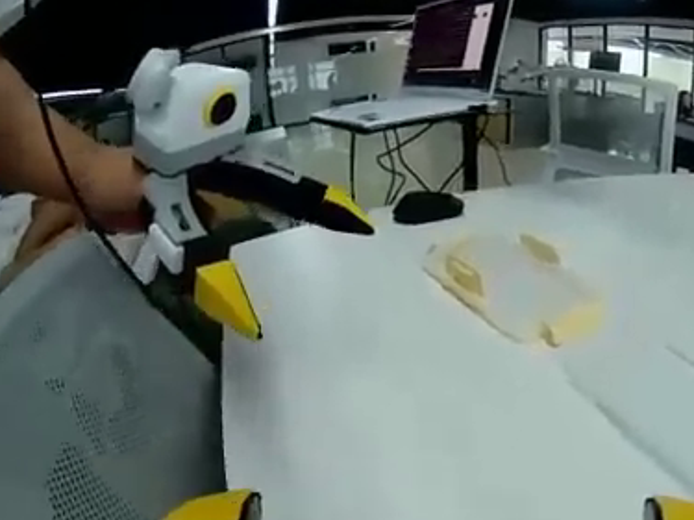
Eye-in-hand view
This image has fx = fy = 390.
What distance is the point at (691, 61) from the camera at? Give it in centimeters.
Maybe 278.6 centimeters.
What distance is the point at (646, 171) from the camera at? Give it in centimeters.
Maybe 97.4 centimeters.
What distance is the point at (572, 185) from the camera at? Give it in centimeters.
Maybe 63.1 centimeters.
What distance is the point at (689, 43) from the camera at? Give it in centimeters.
Maybe 271.5 centimeters.
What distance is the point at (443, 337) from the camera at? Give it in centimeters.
Maybe 30.8 centimeters.
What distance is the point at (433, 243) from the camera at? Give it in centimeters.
Maybe 47.1 centimeters.
